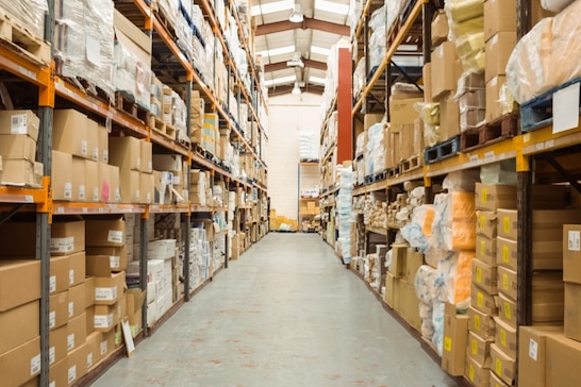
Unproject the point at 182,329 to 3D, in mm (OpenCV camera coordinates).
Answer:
(-1084, 1361, 4611)

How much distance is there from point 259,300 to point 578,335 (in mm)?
4310

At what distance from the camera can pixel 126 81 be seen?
3561mm

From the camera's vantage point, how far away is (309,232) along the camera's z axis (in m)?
22.1

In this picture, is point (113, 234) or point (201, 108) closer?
point (113, 234)

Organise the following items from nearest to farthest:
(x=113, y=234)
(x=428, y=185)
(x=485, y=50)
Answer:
1. (x=485, y=50)
2. (x=113, y=234)
3. (x=428, y=185)

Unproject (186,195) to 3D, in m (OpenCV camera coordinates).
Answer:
(-1.31, 0.02, 5.82)

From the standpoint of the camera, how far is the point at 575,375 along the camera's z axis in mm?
2012

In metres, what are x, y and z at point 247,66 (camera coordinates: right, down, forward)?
(-1.13, -3.33, 12.11)

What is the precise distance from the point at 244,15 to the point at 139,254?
8.60 meters

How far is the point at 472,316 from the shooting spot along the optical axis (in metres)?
3.03

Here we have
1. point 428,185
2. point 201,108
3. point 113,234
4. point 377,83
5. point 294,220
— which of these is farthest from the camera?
point 294,220

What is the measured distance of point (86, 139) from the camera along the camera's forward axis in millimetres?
3061

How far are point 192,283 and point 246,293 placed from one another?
0.77 meters

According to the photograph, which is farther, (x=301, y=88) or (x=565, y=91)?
(x=301, y=88)

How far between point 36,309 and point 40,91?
120 centimetres

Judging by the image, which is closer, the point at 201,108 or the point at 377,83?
the point at 201,108

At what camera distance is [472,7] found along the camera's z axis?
11.0ft

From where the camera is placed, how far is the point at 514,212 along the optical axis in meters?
2.61

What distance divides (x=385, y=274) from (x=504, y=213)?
3383 millimetres

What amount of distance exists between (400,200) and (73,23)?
3773 mm

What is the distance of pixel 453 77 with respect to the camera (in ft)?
11.8

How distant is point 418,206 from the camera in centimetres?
436
